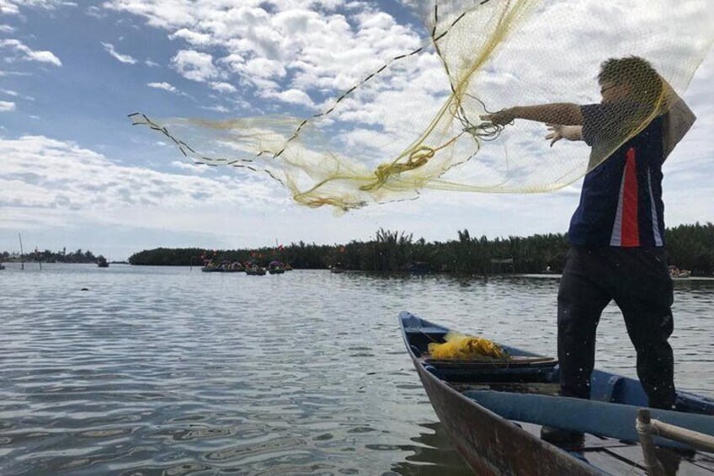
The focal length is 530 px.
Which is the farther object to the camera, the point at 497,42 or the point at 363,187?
the point at 363,187

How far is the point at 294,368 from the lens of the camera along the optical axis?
340 inches

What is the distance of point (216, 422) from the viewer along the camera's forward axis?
19.0 feet

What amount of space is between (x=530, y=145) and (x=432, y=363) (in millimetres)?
2573

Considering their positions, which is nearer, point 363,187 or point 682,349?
point 363,187

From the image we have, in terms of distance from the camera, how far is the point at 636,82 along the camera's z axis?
3.45m

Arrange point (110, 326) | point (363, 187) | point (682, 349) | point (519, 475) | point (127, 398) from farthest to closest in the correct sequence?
point (110, 326) → point (682, 349) → point (127, 398) → point (363, 187) → point (519, 475)

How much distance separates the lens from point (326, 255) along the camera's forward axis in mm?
73625

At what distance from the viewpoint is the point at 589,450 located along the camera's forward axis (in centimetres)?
351

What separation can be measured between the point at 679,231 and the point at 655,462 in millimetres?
52125

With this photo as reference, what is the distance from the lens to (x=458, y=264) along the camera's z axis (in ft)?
176

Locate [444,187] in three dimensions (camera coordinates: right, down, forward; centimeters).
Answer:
(85, -49, 507)

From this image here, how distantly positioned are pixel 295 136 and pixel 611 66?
9.24ft

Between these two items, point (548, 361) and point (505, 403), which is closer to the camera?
point (505, 403)

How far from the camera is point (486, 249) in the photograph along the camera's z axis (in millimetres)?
52094

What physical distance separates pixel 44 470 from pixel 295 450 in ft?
6.99

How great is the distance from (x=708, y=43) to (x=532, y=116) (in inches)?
42.7

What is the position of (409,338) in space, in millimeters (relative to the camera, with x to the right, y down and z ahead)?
(780, 1484, 7824)

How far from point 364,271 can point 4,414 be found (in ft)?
182

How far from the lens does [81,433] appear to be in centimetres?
535

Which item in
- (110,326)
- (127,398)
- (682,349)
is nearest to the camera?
(127,398)

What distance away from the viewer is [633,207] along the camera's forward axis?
3486 mm

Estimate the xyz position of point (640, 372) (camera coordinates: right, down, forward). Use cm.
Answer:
(193, 92, 359)
